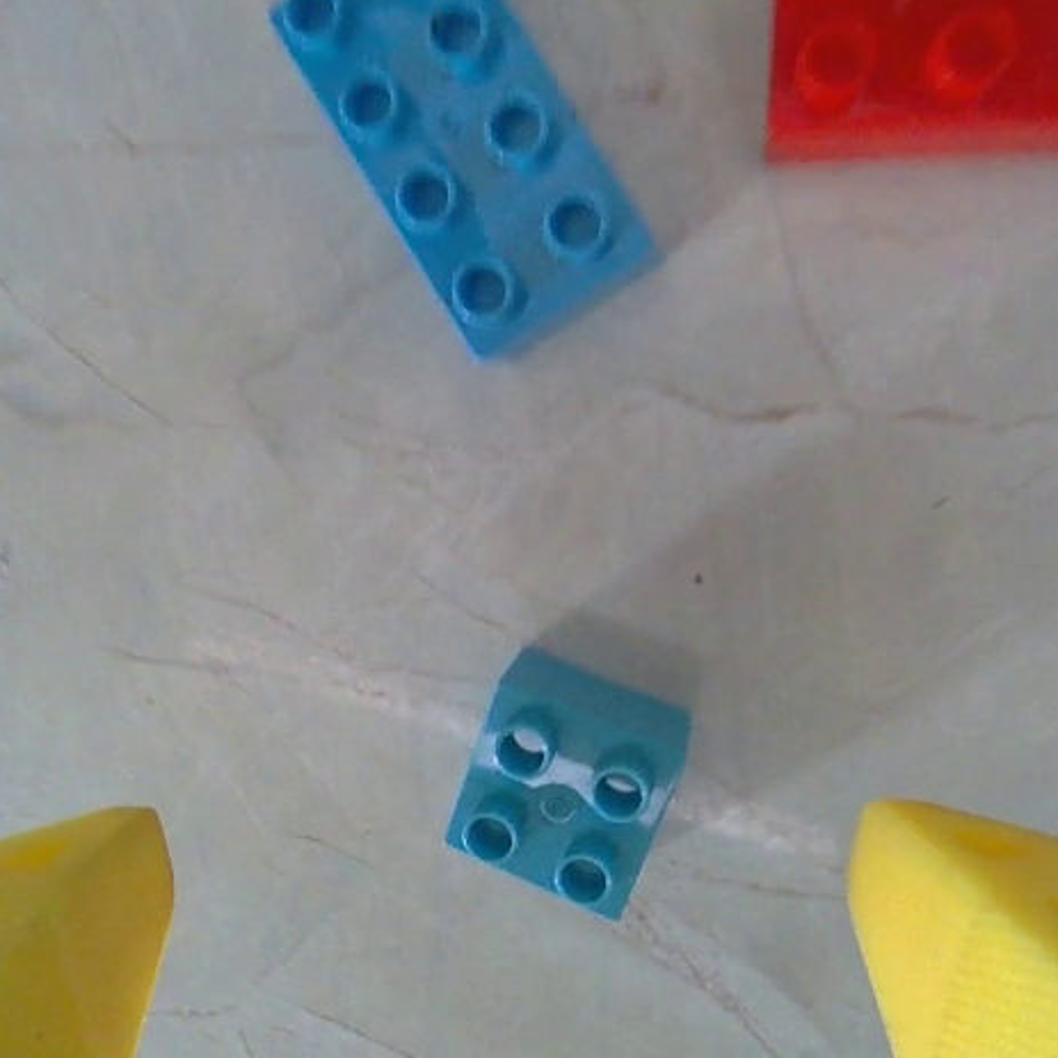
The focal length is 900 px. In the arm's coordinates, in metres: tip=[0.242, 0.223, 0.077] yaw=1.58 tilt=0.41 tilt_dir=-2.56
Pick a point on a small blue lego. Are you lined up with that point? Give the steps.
Small blue lego: at (567, 762)
Where the gripper would land: (578, 701)
Gap right in the image ≈ -0.001 m
Gap up in the image ≈ -0.010 m
Image right, in the arm's axes = (cos(yaw), sin(yaw)) = (cos(1.58), sin(1.58)) = (-0.009, 1.000)
Image up, in the arm's axes = (-sin(yaw), cos(yaw)) = (-1.000, -0.009)
Move = gap right × image right + gap up × image up = -0.001 × (-0.009, 1.000) + (-0.010) × (-1.000, -0.009) = (0.010, -0.001) m
New position = tip + move = (0.242, 0.223) + (0.010, -0.001) = (0.252, 0.222) m
Length of the move = √(0.010² + (-0.001)²) = 0.010 m
Lined up (within 0.02 m)? 0.010 < 0.02, so yes
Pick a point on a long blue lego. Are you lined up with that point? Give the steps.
Long blue lego: at (462, 145)
Where the gripper would land: (578, 701)
Gap right in the image ≈ -0.015 m
Gap up in the image ≈ 0.084 m
Image right, in the arm's axes = (cos(yaw), sin(yaw)) = (cos(1.58), sin(1.58)) = (-0.009, 1.000)
Image up, in the arm's axes = (-sin(yaw), cos(yaw)) = (-1.000, -0.009)
Move = gap right × image right + gap up × image up = -0.015 × (-0.009, 1.000) + 0.084 × (-1.000, -0.009) = (-0.084, -0.016) m
New position = tip + move = (0.242, 0.223) + (-0.084, -0.016) = (0.158, 0.207) m
Length of the move = √((-0.084)² + (-0.016)²) = 0.086 m
Lined up (within 0.02 m)? 0.086 ≥ 0.02, so no
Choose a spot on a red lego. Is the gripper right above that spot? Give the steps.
Red lego: at (949, 53)
Where the gripper would land: (578, 701)
Gap right in the image ≈ 0.049 m
Gap up in the image ≈ 0.089 m
Image right, in the arm's axes = (cos(yaw), sin(yaw)) = (cos(1.58), sin(1.58)) = (-0.009, 1.000)
Image up, in the arm's axes = (-sin(yaw), cos(yaw)) = (-1.000, -0.009)
Move = gap right × image right + gap up × image up = 0.049 × (-0.009, 1.000) + 0.089 × (-1.000, -0.009) = (-0.089, 0.048) m
New position = tip + move = (0.242, 0.223) + (-0.089, 0.048) = (0.153, 0.271) m
Length of the move = √((-0.089)² + 0.048²) = 0.101 m
Lined up (within 0.02 m)? 0.101 ≥ 0.02, so no
